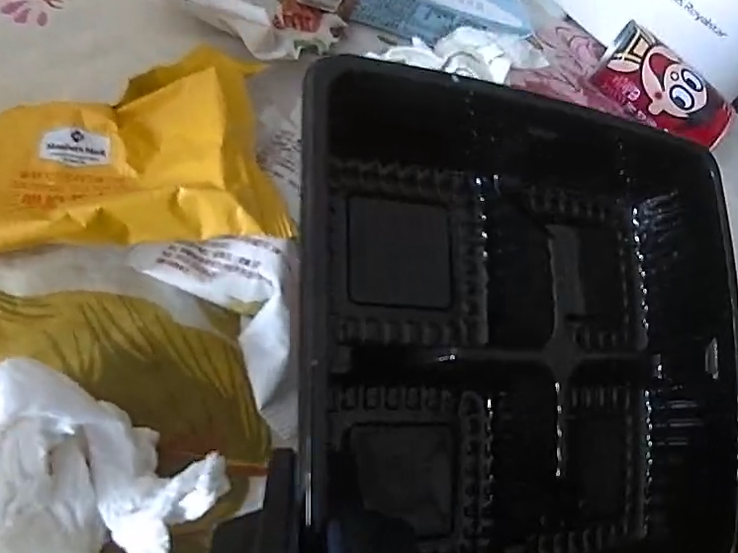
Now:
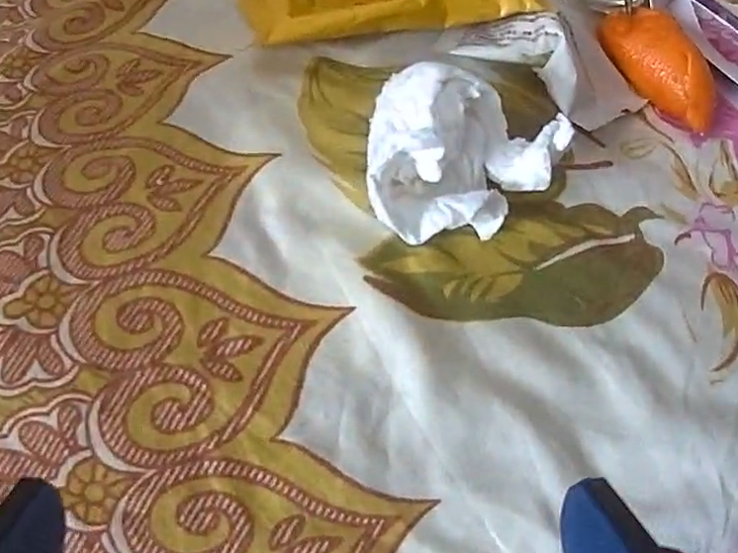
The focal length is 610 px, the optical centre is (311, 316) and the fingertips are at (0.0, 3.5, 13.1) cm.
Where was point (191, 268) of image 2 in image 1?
out of view
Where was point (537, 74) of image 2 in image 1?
[240, 333]
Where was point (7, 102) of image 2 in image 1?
out of view
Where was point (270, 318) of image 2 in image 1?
out of view
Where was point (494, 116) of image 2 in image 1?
[111, 445]
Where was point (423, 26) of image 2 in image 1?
[99, 243]
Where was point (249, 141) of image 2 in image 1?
out of view
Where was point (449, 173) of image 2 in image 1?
[25, 535]
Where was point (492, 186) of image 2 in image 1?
[96, 545]
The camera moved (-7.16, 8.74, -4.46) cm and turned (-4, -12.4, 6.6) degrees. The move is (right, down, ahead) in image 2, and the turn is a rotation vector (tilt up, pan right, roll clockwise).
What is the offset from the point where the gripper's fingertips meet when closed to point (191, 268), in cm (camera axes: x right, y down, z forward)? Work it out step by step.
Same point in image 1: out of view, so can't triangulate
Estimated depth ≈ 18.1 cm
Right of the camera = (x − centre x) × depth ÷ focal length = (191 − 311) × 18.1 ÷ 610 = -3.6 cm
Down from the camera = (y − centre y) × depth ÷ focal length = (268 − 316) × 18.1 ÷ 610 = -1.4 cm
From the fingertips = (right, down, depth) − fingertips = (-3.6, -1.4, 18.1) − (0.0, 3.5, 13.1) = (-3.6, -4.9, 5.0) cm
Between the fingers? no
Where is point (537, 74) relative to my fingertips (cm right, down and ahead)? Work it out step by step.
Same point in image 1: (240, 333)
Lens distortion: too large to triangulate
Estimated depth ≈ 21.2 cm
Right of the camera ≈ 8.8 cm
Down from the camera ≈ -9.4 cm
From the fingertips = (right, down, depth) − fingertips = (8.8, -9.4, 21.2) − (0.0, 3.5, 13.1) = (8.8, -12.9, 8.1) cm
Between the fingers? no
